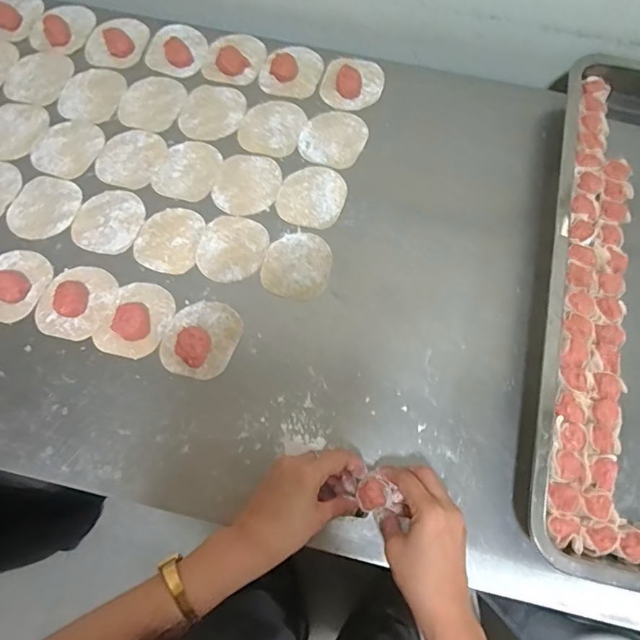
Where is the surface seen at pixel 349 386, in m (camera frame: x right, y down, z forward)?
(0.031, 0.070, 0.500)

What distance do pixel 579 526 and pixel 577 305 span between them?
8.59 inches

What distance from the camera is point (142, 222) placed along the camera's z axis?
1.862 feet

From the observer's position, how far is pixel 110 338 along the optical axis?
1.713ft

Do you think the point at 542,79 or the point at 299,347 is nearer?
the point at 299,347

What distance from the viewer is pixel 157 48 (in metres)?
0.64

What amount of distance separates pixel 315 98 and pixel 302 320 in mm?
307

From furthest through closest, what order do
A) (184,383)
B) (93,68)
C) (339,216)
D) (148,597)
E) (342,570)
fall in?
(342,570), (93,68), (339,216), (184,383), (148,597)

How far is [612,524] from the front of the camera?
1.427ft

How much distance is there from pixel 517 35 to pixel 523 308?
368 millimetres

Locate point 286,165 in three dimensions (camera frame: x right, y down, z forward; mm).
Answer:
(-42, -191, 589)

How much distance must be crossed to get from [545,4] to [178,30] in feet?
1.56

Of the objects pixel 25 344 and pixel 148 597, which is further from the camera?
pixel 25 344

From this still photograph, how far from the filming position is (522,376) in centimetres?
50.9

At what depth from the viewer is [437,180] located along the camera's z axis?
1.900 ft

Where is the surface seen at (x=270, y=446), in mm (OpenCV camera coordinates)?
(-50, 128, 485)

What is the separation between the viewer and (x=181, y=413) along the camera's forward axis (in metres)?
0.49

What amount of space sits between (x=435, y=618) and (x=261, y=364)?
27.7cm

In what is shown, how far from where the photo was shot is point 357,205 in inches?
22.52

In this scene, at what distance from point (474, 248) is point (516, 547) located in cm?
31.5

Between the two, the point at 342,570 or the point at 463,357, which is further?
the point at 342,570

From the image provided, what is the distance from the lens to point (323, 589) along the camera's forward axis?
3.913 feet

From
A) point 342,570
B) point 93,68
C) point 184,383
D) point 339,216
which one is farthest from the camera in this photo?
point 342,570
